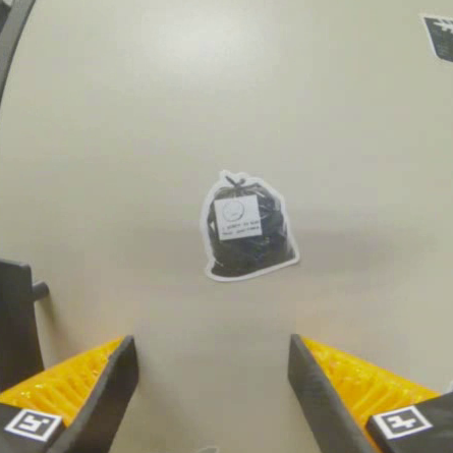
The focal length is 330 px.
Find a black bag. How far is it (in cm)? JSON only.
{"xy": [243, 255], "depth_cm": 13.2}
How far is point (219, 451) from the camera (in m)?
0.13
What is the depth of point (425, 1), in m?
0.13
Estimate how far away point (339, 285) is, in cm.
12.8
